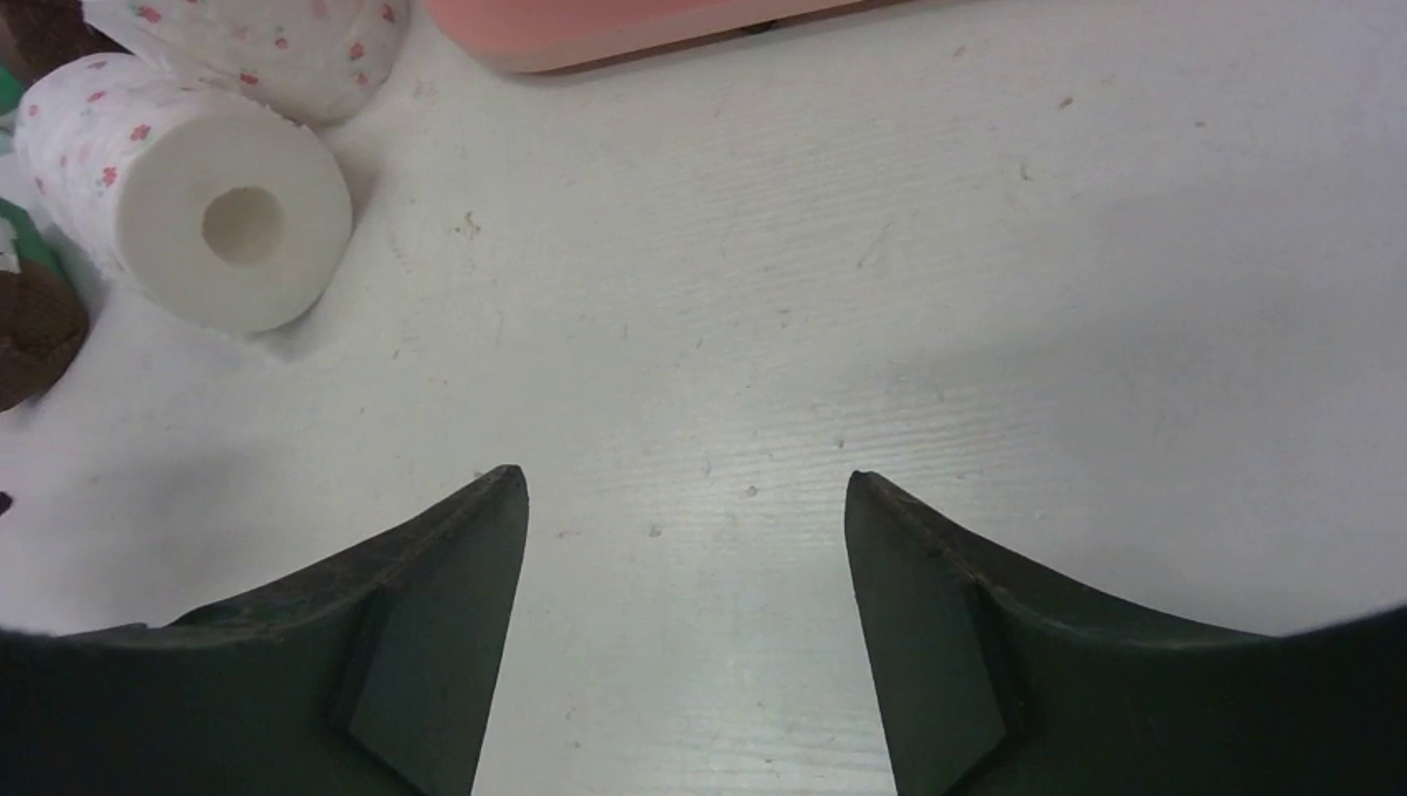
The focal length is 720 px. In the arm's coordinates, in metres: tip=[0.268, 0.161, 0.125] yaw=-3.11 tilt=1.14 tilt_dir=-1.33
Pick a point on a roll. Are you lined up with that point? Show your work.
Roll: pixel (193, 189)
Spot straight below the gripper: (828, 516)
Error right in the image ≈ -0.265 m
Error up in the image ≈ 0.146 m
Image right, in the arm's axes = (cos(yaw), sin(yaw)) = (cos(-3.11), sin(-3.11)) = (-1.000, -0.032)
Image up, in the arm's axes = (-sin(yaw), cos(yaw)) = (0.032, -1.000)
Move = error right × image right + error up × image up = -0.265 × (-1.000, -0.032) + 0.146 × (0.032, -1.000) = (0.270, -0.138) m
New position = tip + move = (0.268, 0.161) + (0.270, -0.138) = (0.538, 0.023) m
Distance to move = √(0.270² + (-0.138)²) = 0.303 m
Lined up (within 0.02 m)? 0.303 ≥ 0.02, so no
